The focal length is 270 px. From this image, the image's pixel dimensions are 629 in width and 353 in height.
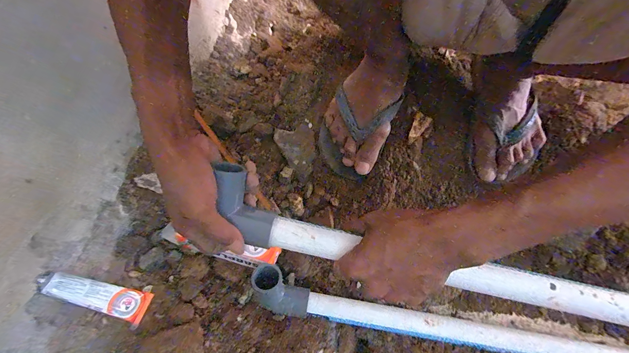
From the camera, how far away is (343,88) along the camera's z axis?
0.445 meters

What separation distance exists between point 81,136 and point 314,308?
0.385 metres

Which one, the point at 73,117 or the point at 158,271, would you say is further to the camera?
the point at 158,271

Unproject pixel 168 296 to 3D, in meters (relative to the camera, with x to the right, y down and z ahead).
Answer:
(-0.208, 0.171, 0.390)

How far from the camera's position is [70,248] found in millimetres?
356

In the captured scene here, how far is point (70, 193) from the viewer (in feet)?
1.157

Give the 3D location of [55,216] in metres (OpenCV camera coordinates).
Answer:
(-0.320, 0.050, 0.337)

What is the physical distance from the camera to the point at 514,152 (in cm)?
40.1

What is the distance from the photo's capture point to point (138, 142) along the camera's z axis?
438mm

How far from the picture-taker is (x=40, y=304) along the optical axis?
0.329 meters

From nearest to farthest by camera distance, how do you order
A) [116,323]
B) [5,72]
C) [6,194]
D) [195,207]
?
[195,207]
[5,72]
[6,194]
[116,323]

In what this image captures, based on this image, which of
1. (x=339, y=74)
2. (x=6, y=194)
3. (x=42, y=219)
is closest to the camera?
(x=6, y=194)

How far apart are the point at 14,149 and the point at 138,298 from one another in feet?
0.755

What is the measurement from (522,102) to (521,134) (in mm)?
47

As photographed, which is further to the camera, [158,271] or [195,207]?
[158,271]

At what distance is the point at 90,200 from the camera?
0.376 m

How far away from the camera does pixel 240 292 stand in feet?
1.324

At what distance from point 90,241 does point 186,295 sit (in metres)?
0.151

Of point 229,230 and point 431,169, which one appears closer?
point 229,230

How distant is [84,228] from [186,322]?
188 mm

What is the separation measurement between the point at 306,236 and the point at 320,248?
1.8 cm

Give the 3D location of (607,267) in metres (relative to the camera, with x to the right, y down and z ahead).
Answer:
(0.412, 0.128, 0.383)

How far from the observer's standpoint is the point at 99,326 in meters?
0.362
